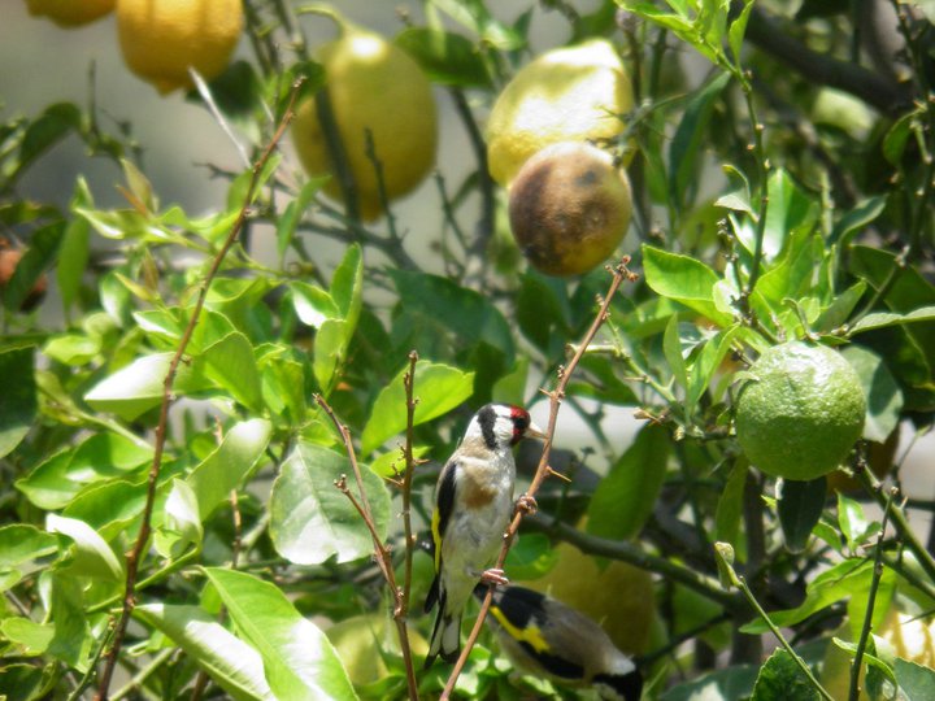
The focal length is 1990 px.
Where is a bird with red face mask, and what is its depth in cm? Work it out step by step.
Position in the image: (472, 516)
Edges: (427, 666), (503, 404)
Span in pixels = √((503 − 427)² + (666 − 404)²) = 273 px
Physical span ≈ 13.7 cm
Depth = focal length × physical span ÷ span in pixels = 1990 × 13.7 ÷ 273 = 99.9 cm
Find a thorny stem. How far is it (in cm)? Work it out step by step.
Position in the image: (378, 545)
Edges: (324, 397), (417, 699)
Span in pixels = √((417 − 324)² + (699 − 397)²) = 316 px
Physical span ≈ 12.6 cm
Depth = focal length × physical span ÷ span in pixels = 1990 × 12.6 ÷ 316 = 79.3 cm
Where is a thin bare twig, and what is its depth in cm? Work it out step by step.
Position in the image: (168, 403)
Edges: (95, 699), (298, 81)
Span in pixels = √((298 − 95)² + (699 − 81)²) = 650 px
Physical span ≈ 26.7 cm
Depth = focal length × physical span ÷ span in pixels = 1990 × 26.7 ÷ 650 = 81.7 cm
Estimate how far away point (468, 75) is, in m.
1.170
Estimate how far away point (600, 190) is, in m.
0.958
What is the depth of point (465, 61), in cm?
116.5
